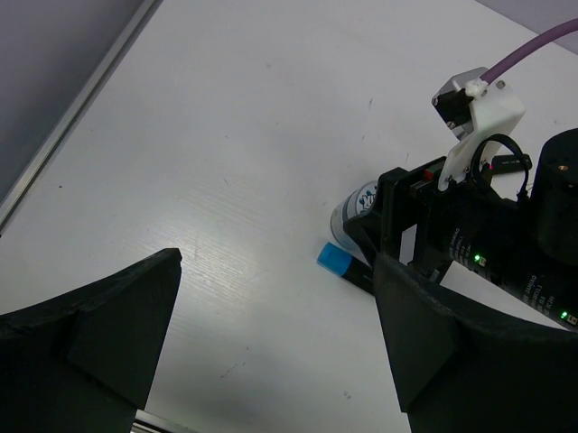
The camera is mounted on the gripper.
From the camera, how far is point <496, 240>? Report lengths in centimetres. 23.1 centimetres
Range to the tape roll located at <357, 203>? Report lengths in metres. 0.358 metres
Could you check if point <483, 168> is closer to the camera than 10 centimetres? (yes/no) No
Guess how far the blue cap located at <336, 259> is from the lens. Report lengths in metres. 0.391 metres
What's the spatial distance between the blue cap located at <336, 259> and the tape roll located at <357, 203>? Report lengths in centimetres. 7.1 centimetres
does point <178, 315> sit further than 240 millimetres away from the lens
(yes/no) Yes
